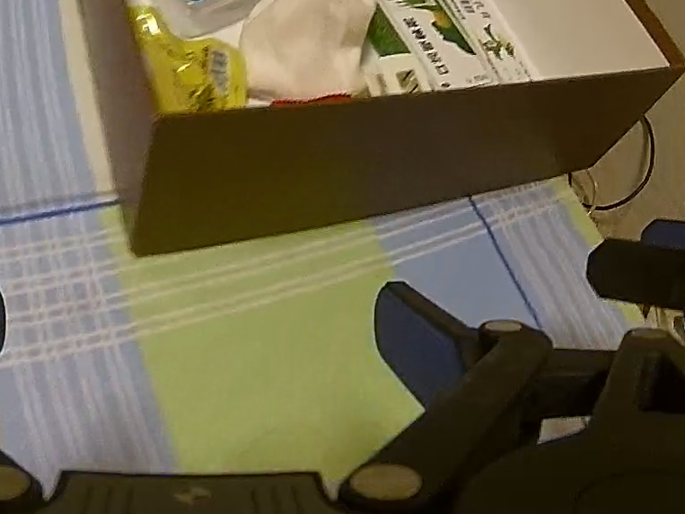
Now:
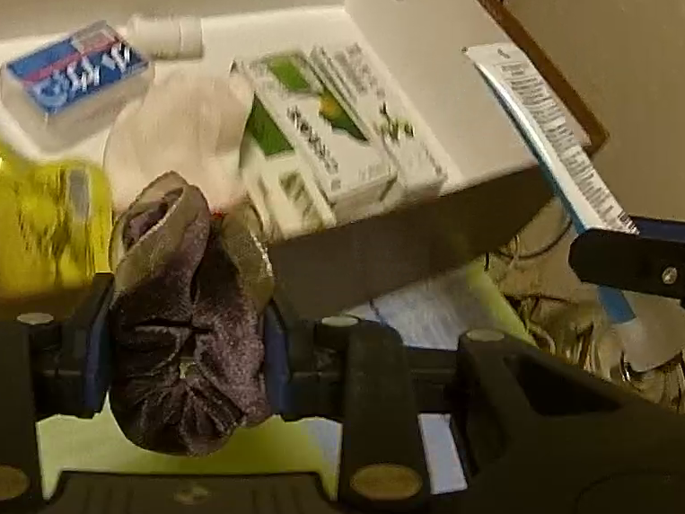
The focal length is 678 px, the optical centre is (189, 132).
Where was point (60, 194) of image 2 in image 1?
[204, 66]
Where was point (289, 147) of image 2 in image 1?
[405, 49]
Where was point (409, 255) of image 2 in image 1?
[510, 148]
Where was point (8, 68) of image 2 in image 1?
out of view
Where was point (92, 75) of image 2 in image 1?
out of view
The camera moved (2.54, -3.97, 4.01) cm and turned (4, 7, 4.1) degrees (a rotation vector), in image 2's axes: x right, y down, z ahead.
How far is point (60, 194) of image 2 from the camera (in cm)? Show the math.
Match in image 1: (204, 66)
Lens distortion: small
Without the rotation = (204, 66) rotated by (-4, -7, -4.1) degrees = (118, 115)
Disparity in y = 115 - 194 = -79 px
Pixels from centre = 115 - 132 = -17 px
Depth = (focal length × move down - pixels from centre × move ahead) / disparity = (678 × (-3.97) - (-17) × 4.01) / (-79) = (-2691.66 - (-68.17)) / (-79) = -2623.49 / (-79) = 33.2 cm
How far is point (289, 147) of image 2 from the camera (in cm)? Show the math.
Match in image 1: (405, 49)
Lens distortion: too large to triangulate
Estimated depth ≈ 39.4 cm
